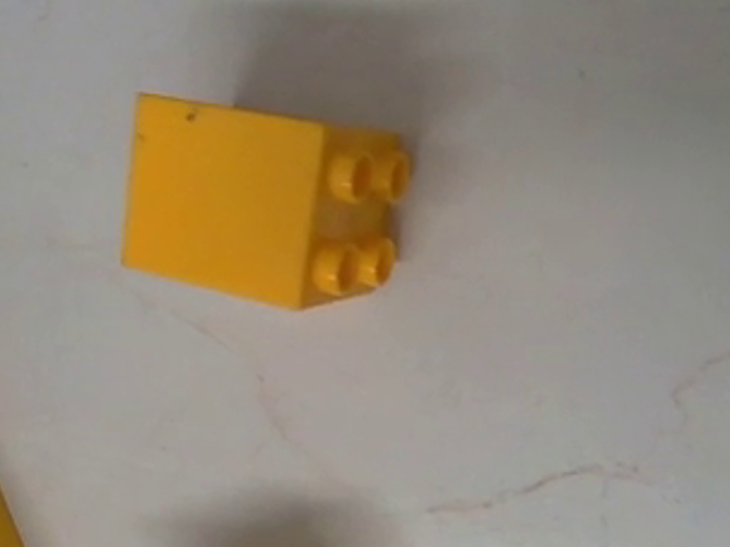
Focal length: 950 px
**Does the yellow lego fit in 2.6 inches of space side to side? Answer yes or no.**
Yes.

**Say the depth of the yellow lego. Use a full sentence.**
The picture puts the yellow lego at a depth of 6.3 inches.

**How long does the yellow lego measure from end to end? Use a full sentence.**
The estimated length of the yellow lego is 2.0 inches.

